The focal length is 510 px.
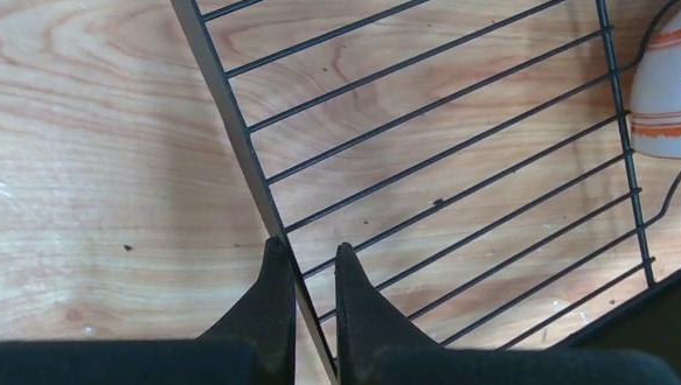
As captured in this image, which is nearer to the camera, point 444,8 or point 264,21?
point 264,21

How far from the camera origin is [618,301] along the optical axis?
0.26 meters

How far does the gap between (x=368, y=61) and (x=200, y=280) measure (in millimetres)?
103

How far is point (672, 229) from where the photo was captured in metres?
0.27

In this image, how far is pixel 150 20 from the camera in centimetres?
16.2

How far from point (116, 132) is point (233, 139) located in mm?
39

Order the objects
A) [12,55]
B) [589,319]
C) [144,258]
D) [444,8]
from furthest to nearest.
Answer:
[589,319], [444,8], [144,258], [12,55]

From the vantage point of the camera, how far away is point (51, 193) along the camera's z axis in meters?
0.16

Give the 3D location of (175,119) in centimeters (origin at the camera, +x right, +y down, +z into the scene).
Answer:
(-5.6, -2.5, 17.1)

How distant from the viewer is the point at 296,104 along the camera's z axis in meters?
0.18

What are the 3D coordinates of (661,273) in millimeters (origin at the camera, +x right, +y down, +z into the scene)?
(169, 43, 269)

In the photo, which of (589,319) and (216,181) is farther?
(589,319)

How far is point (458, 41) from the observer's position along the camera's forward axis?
8.02 inches

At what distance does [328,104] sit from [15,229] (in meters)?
0.11

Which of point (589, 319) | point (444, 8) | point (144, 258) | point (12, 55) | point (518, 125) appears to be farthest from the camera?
point (589, 319)

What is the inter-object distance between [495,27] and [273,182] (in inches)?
4.37

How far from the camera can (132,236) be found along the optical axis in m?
0.17

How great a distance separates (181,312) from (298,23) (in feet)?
0.37

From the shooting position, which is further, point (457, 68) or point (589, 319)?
point (589, 319)

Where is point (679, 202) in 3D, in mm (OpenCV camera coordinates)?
(175, 5, 264)

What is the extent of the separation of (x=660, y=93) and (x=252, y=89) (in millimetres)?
151

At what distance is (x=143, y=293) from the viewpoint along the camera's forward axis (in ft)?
0.58

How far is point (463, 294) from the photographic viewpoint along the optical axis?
0.740 feet
